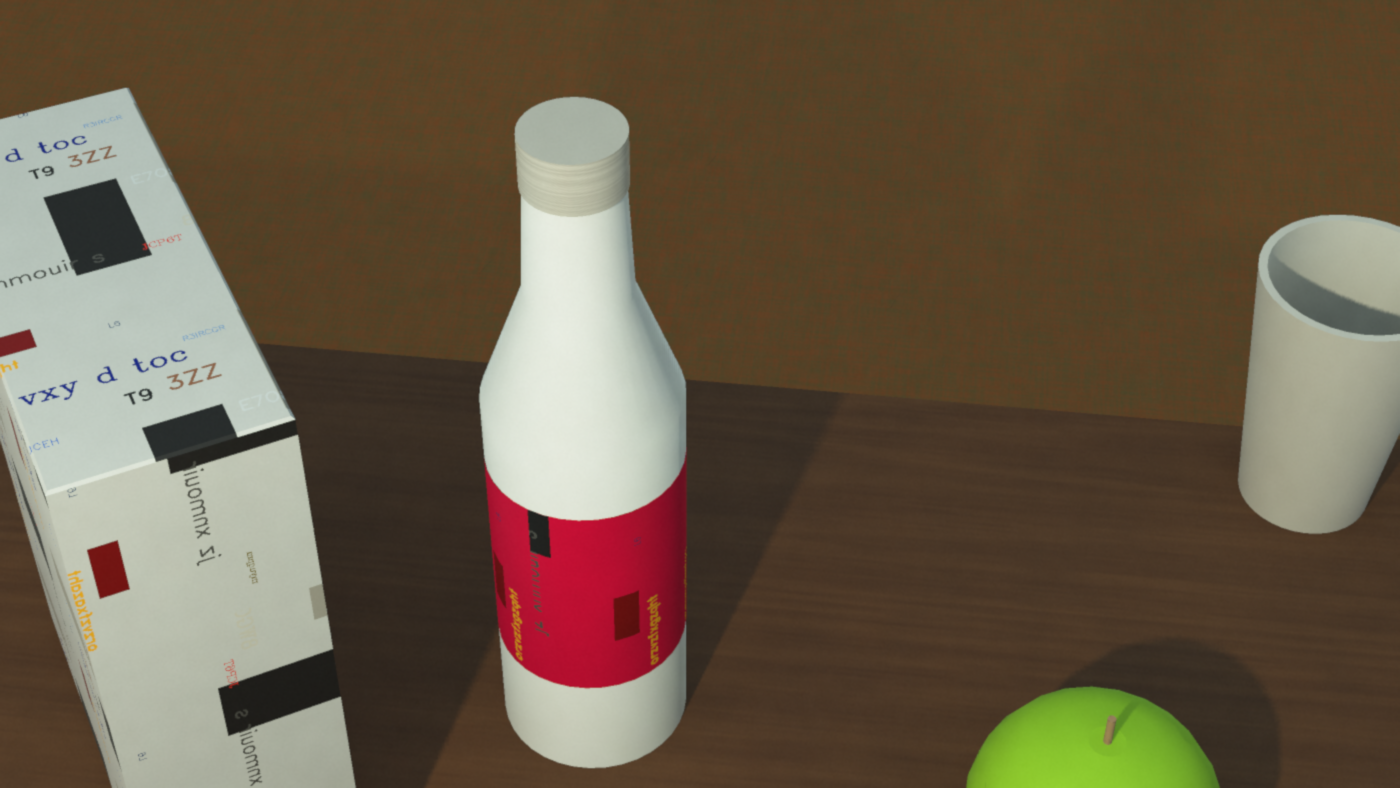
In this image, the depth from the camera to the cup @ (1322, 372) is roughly 73.9 cm.
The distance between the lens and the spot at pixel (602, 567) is 65.7 cm.
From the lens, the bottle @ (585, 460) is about 62.7 cm away.
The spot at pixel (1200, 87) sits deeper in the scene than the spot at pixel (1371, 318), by 159.2 cm.
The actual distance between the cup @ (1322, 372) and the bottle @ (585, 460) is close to 26.5 cm.
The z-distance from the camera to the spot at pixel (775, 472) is 82.0 cm.
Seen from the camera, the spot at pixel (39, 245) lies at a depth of 59.4 cm.
